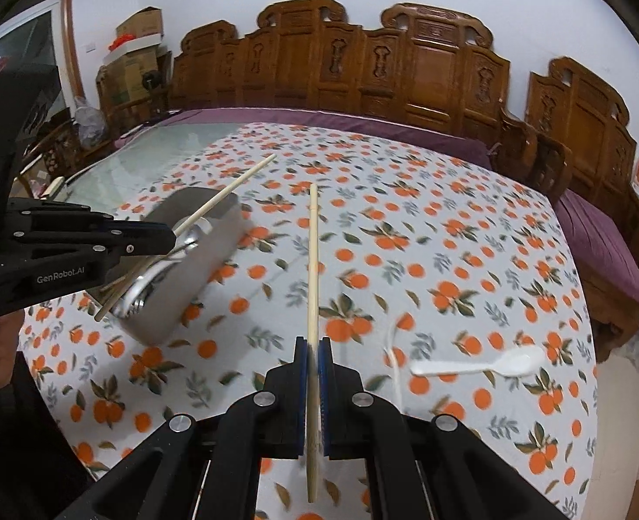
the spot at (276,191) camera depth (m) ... 0.429
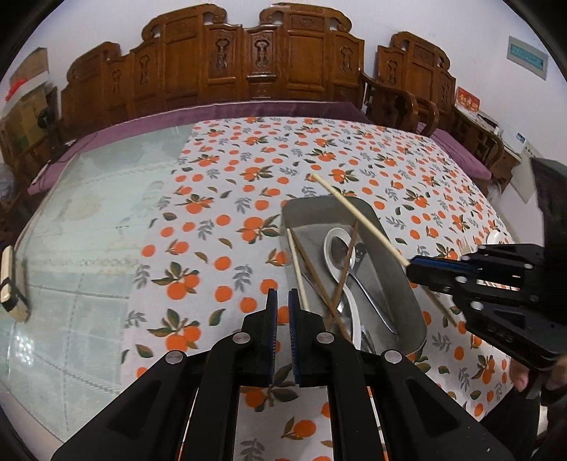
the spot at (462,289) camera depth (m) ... 0.105
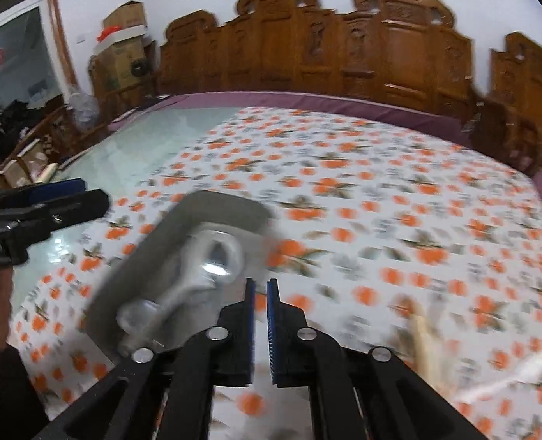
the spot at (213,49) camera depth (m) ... 1.263
